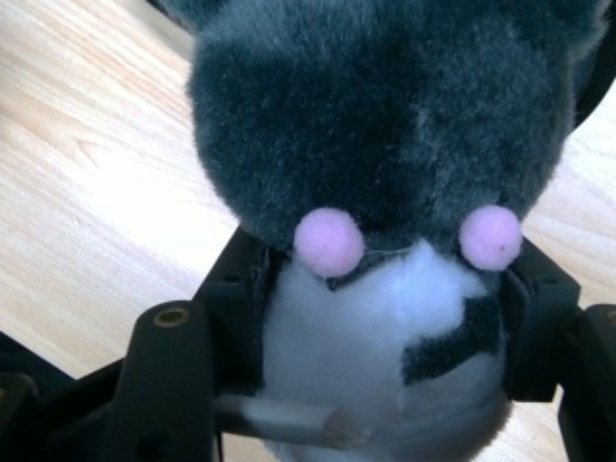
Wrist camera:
Q: Not the pixel distance, the real one: how far is pixel 378,316 from pixel 464,158?
A: ~0.030 m
Q: Where in the image can you see a plush toy?
A: 384,193
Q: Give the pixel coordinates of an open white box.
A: Not visible
Q: Say how far pixel 214,39 is from pixel 239,72.
A: ~0.006 m
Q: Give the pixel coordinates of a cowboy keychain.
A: No cowboy keychain in view
